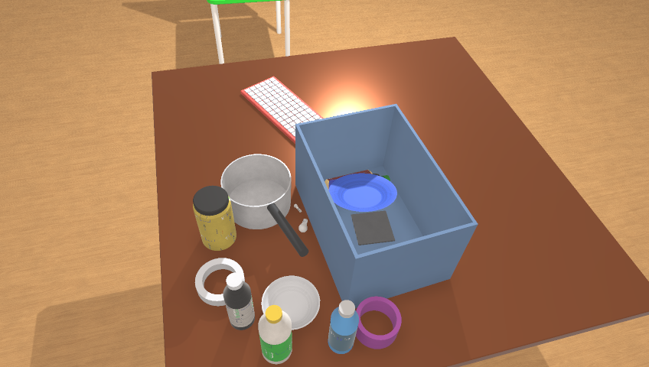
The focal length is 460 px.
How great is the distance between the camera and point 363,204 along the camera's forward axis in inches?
41.00

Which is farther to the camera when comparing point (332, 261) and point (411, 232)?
point (411, 232)

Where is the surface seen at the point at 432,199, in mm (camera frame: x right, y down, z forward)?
(247, 36, 1056)

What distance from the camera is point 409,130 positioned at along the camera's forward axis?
42.99 inches

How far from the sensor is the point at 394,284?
99.3cm

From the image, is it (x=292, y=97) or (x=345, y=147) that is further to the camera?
(x=292, y=97)

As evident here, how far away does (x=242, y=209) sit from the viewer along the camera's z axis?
3.560 ft

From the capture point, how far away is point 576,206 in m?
1.24

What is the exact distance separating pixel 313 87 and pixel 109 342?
1153 millimetres

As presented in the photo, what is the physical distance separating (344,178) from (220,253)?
1.134 feet

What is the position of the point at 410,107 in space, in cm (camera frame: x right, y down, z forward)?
(27.4, -24.2, 147.4)

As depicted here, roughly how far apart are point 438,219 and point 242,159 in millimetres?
502

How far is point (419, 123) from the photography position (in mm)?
1426

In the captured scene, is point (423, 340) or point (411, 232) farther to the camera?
point (411, 232)

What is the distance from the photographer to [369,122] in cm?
114.8

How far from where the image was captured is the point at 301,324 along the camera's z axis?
3.201ft

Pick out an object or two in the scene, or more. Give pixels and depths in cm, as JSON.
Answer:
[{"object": "jar", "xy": [214, 217], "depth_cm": 99.8}, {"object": "bottle", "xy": [275, 335], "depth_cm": 83.9}]

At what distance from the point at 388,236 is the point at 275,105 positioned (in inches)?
22.17
